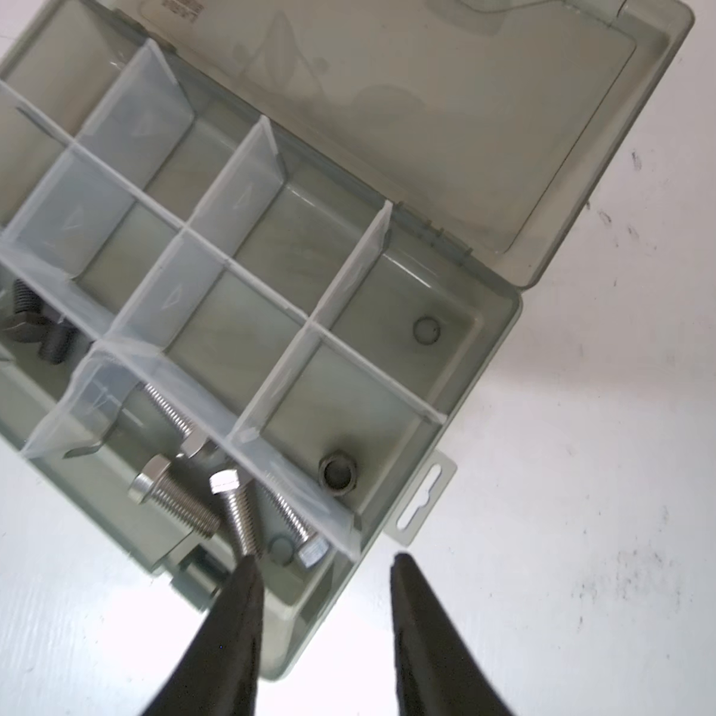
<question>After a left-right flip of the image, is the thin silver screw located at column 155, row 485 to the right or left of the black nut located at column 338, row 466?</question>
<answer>Right.</answer>
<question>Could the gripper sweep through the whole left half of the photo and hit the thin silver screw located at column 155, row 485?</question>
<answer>Yes.</answer>
